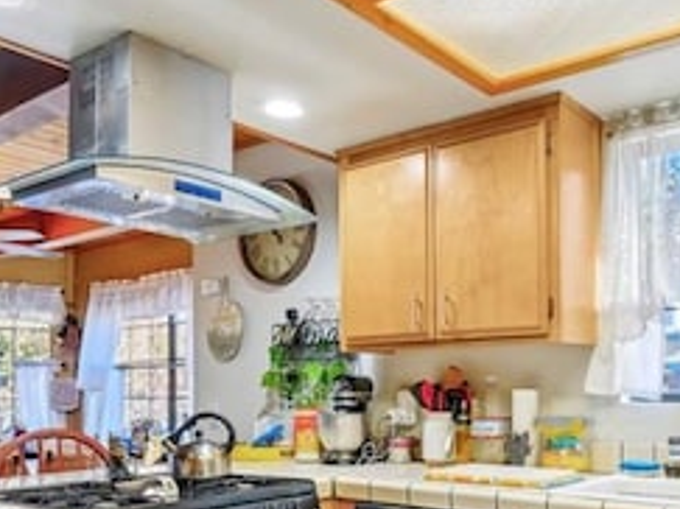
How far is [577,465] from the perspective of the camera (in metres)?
2.41

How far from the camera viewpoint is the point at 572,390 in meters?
2.55

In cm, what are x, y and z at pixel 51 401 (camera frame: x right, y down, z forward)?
(-223, 122, 622)

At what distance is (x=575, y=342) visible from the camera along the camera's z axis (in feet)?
7.87

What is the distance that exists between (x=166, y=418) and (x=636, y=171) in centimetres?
405

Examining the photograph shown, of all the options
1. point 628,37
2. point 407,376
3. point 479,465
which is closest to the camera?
point 628,37

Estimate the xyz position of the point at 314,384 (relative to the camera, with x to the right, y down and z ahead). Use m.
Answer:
(-0.09, 0.57, 3.22)

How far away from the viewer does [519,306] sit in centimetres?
242

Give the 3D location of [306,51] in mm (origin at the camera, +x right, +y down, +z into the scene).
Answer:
(-71, -545, 2274)

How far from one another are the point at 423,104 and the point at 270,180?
1255mm

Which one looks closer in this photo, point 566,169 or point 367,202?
point 566,169

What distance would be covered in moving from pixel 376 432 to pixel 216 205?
1.24 m

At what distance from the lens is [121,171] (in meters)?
2.16

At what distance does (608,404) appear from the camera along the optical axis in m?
2.45

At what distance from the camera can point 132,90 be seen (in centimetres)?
218

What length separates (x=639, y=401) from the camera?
7.75ft

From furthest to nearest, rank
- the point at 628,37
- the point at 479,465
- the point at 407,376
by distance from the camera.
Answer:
1. the point at 407,376
2. the point at 479,465
3. the point at 628,37

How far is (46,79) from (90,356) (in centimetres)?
378

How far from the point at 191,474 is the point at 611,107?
6.01ft

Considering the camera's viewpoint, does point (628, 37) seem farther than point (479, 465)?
No

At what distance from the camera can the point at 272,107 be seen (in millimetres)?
2708

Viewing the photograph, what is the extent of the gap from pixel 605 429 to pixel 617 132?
102cm
